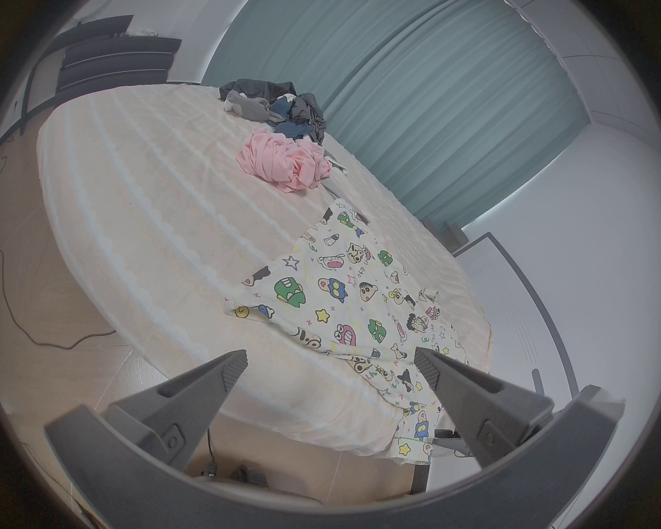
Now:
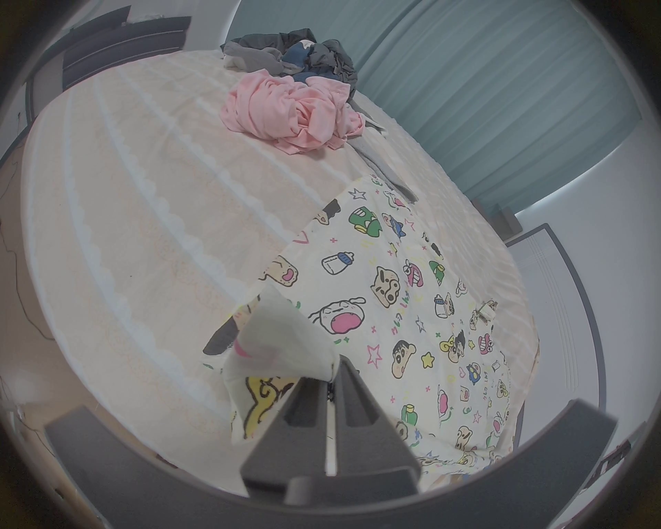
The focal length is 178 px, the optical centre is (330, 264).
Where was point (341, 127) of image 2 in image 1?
[317, 174]
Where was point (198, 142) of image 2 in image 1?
[230, 180]
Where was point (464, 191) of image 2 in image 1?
[415, 212]
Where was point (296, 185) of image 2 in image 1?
[293, 213]
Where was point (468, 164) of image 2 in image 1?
[417, 190]
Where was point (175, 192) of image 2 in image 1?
[227, 212]
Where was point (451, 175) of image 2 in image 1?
[403, 200]
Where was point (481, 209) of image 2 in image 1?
[431, 227]
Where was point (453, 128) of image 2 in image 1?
[404, 160]
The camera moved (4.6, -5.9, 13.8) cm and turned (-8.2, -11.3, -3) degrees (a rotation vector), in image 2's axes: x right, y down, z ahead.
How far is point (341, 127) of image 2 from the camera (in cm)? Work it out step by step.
In image 1: (317, 174)
Lens distortion: too large to triangulate
Depth by eye ≈ 26.2 cm
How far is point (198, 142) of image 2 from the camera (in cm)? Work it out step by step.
In image 1: (230, 180)
Lens distortion: too large to triangulate
Depth by eye ≈ 16.8 cm
